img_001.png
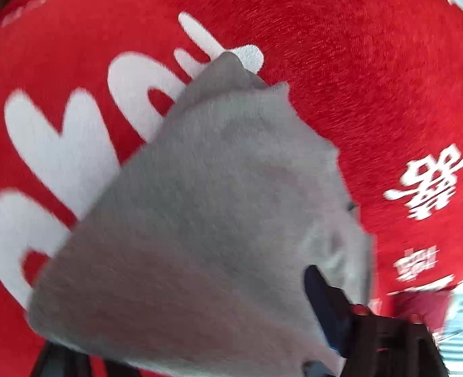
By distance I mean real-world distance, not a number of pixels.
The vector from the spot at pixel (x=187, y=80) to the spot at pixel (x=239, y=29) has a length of 12.1 centimeters.
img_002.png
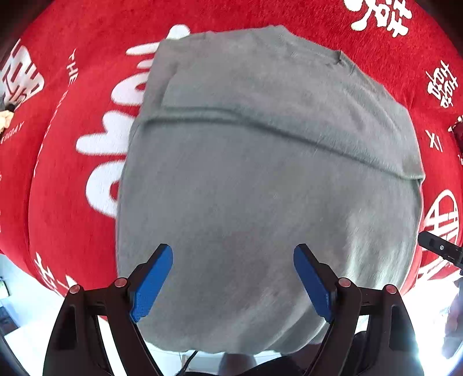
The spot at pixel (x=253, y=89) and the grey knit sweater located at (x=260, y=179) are 11.0 centimeters apart.
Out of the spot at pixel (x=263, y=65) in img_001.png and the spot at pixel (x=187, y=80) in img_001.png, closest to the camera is the spot at pixel (x=187, y=80) in img_001.png.
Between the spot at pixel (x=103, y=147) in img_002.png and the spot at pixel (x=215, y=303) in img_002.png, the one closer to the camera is the spot at pixel (x=215, y=303) in img_002.png.
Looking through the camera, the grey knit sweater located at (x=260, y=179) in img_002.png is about 17.1 centimeters away.
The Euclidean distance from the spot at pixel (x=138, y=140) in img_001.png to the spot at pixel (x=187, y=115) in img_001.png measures 4.3 centimeters.
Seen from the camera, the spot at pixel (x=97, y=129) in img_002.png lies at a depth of 18.9 centimeters.
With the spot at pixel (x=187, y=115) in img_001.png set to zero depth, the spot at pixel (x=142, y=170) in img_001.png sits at -2.5 centimeters.
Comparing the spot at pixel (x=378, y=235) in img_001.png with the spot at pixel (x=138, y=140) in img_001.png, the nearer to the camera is the spot at pixel (x=138, y=140) in img_001.png.
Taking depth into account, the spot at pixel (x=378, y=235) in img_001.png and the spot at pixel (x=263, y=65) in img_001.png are 43.7 centimeters apart.
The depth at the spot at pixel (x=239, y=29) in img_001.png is 22.3 centimeters.
